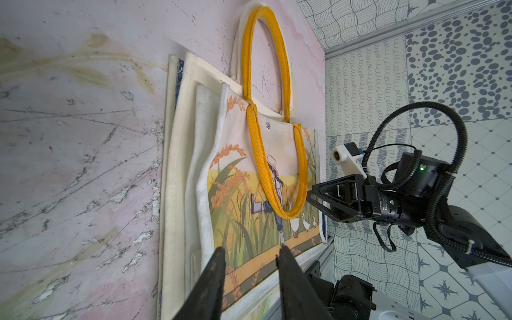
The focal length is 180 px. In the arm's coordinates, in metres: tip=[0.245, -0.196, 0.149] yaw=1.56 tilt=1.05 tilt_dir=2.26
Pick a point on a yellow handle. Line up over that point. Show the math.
Yellow handle: pixel (245, 60)
Where the gripper would land: (141, 221)
Error right in the image ≈ 0.113 m
Error up in the image ≈ 0.202 m
Image right, in the arm's axes = (cos(yaw), sin(yaw)) = (cos(1.56), sin(1.56)) = (0.011, 1.000)
Image up, in the arm's axes = (-sin(yaw), cos(yaw)) = (-1.000, 0.011)
Move = error right · image right + error up · image up = 0.113 · (0.011, 1.000) + 0.202 · (-1.000, 0.011) = (-0.201, 0.115) m
Target = tip + move = (0.245, -0.196) + (-0.201, 0.115) = (0.044, -0.081) m
Length of the move = √((-0.201)² + 0.115²) = 0.232 m
Lined up already (within 0.02 m)? 0.232 ≥ 0.02, so no
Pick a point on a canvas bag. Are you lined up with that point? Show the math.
Canvas bag: pixel (243, 221)
Where the gripper would land: (141, 221)
Error right in the image ≈ 0.108 m
Error up in the image ≈ -0.014 m
Image right, in the arm's axes = (cos(yaw), sin(yaw)) = (cos(1.56), sin(1.56)) = (0.011, 1.000)
Image up, in the arm's axes = (-sin(yaw), cos(yaw)) = (-1.000, 0.011)
Move = error right · image right + error up · image up = 0.108 · (0.011, 1.000) + (-0.014) · (-1.000, 0.011) = (0.015, 0.108) m
Target = tip + move = (0.245, -0.196) + (0.015, 0.108) = (0.260, -0.088) m
Length of the move = √(0.015² + 0.108²) = 0.109 m
Lined up (within 0.02 m)? 0.109 ≥ 0.02, so no
